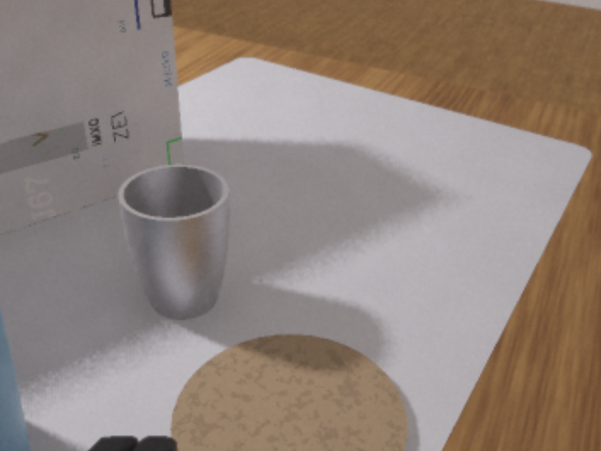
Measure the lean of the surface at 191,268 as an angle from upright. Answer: 5°
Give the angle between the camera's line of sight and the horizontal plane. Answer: 34°
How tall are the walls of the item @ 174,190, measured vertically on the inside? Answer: 2in
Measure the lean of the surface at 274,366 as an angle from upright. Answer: 90°
